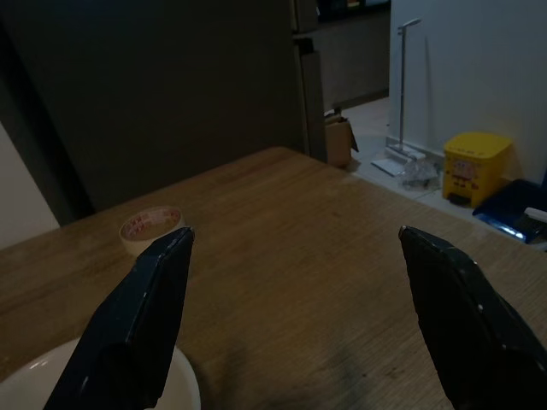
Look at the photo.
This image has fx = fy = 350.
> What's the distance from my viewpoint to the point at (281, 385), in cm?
26.7 centimeters
